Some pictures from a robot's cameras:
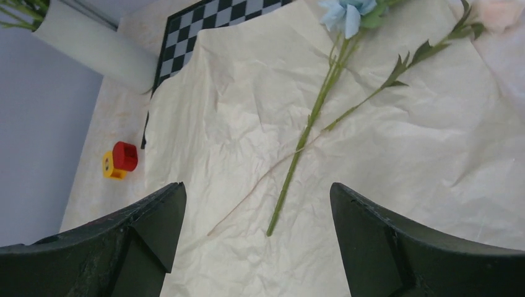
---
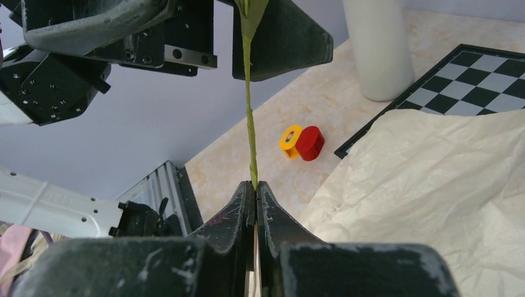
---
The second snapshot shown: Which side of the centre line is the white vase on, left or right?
right

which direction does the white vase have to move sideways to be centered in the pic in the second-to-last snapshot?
right

